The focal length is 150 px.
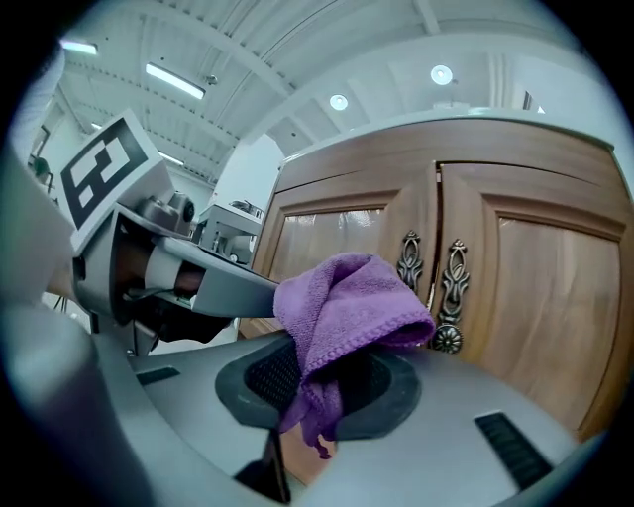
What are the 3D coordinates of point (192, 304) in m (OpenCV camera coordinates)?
(-0.074, 0.029, 0.069)

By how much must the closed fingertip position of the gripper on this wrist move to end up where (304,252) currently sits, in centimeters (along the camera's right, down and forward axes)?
(-1.5, -5.7, 9.9)

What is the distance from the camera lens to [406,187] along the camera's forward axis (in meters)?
0.129

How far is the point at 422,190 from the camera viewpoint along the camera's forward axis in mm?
118

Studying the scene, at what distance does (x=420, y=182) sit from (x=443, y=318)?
0.400 feet

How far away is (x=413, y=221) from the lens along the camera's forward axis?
11.9 cm

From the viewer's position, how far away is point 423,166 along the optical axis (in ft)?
0.396

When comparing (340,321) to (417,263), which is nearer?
(340,321)

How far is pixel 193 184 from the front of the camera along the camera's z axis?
12.701 ft

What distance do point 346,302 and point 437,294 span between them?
0.073 m

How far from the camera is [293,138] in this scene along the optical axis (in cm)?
503.4

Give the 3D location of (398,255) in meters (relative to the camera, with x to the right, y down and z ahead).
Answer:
(0.068, 0.001, 0.121)

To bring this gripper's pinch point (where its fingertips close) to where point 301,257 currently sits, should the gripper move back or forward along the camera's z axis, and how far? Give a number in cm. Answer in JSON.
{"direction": "forward", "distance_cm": 10.0}

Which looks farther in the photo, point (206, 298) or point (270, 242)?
point (270, 242)

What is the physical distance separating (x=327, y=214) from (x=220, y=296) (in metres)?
0.157

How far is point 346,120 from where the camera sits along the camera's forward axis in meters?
4.236

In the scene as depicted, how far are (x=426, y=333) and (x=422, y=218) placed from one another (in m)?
0.093

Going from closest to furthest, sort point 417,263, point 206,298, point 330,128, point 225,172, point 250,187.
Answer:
point 206,298 < point 417,263 < point 225,172 < point 250,187 < point 330,128

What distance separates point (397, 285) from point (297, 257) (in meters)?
0.146

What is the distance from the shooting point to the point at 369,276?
3.91 inches

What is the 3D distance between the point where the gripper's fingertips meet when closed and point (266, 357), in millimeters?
49

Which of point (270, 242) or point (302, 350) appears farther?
point (270, 242)

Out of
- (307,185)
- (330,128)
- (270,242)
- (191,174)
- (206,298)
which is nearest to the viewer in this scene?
(206,298)

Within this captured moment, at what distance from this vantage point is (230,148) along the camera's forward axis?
2760mm

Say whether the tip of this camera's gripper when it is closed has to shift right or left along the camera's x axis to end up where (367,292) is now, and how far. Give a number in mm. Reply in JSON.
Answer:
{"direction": "right", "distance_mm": 38}

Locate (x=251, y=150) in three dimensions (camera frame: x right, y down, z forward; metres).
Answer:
(-1.606, -2.441, 2.870)
